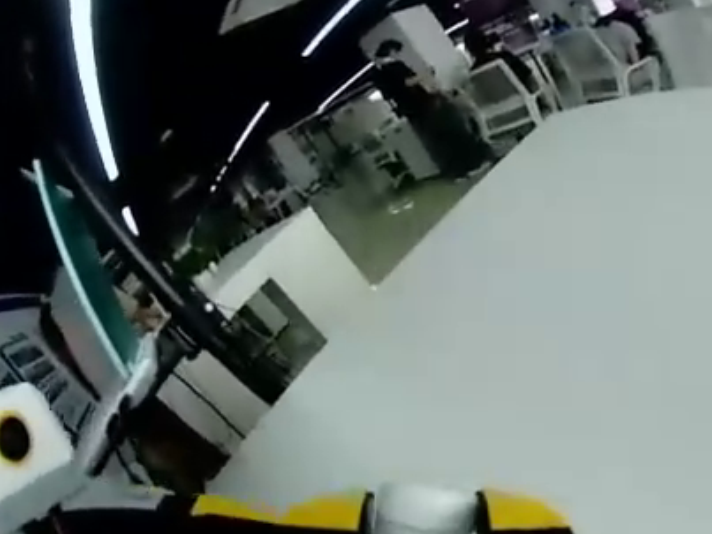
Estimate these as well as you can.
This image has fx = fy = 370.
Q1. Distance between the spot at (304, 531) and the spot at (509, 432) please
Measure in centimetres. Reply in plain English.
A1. Roughly 16 cm.

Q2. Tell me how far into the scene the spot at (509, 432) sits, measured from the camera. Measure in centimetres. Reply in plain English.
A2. The camera is 19 cm from the spot at (509, 432).

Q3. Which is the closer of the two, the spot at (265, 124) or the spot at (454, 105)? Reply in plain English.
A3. It looks like the spot at (454, 105) is nearer.

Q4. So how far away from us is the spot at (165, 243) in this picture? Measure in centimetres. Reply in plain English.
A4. 490 cm.

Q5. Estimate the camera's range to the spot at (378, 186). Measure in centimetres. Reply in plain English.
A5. 499 cm or so.

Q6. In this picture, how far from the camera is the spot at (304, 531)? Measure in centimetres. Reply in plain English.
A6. Around 7 cm.

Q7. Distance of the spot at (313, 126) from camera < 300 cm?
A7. nope

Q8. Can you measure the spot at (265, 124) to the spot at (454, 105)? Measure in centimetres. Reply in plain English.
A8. I'd say 302 cm.

